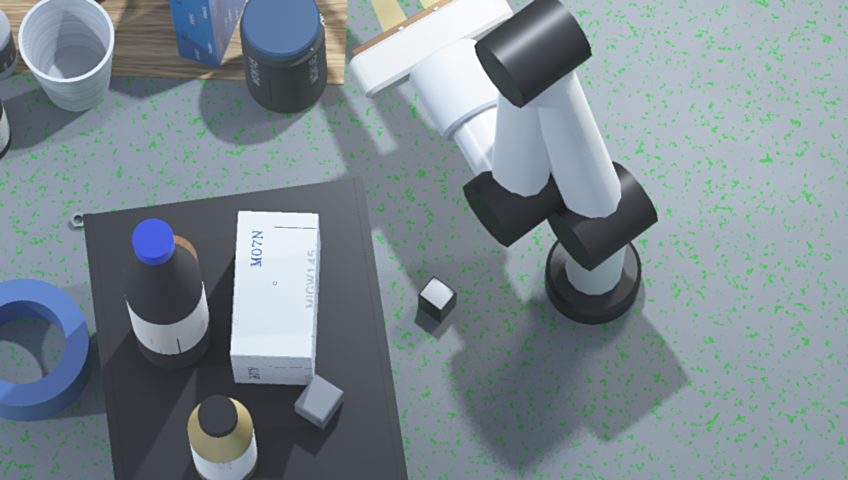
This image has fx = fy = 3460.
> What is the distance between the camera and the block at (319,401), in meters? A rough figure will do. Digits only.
2.7
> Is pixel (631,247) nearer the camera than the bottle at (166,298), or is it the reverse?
bottle at (166,298)
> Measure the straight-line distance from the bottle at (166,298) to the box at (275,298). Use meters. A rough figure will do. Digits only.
0.1
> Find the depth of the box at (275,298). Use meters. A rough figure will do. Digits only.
2.7
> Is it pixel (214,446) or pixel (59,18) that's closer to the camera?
pixel (214,446)
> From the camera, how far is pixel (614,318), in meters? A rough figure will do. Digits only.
3.0
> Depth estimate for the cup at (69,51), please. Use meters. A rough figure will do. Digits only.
3.1
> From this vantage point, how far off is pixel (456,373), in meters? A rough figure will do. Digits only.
3.0
